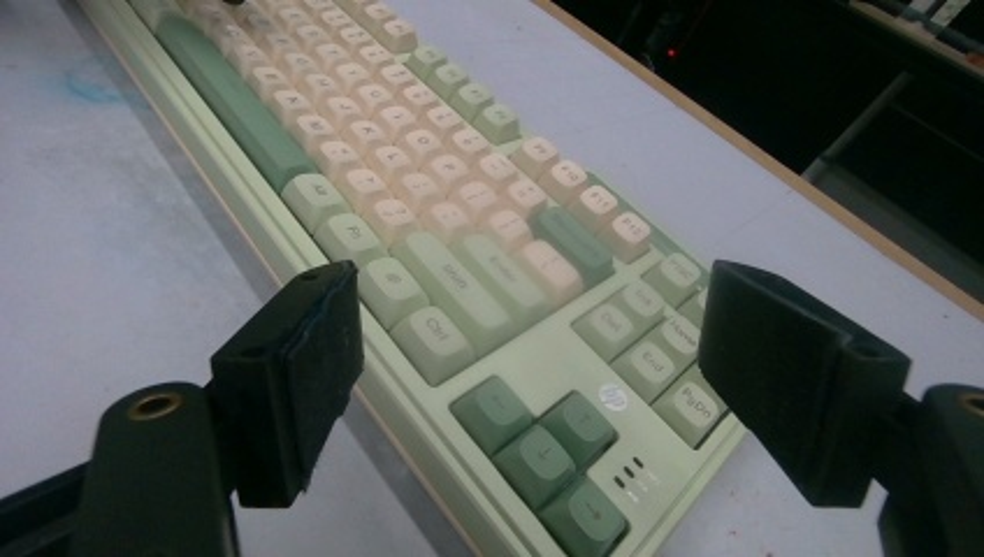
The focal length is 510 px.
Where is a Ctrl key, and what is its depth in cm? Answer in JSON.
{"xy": [428, 337], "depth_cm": 15.3}
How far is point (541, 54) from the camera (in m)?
0.423
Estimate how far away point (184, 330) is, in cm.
15.9
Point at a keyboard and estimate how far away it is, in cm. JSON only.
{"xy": [562, 428], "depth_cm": 14.7}
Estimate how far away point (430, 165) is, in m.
0.211
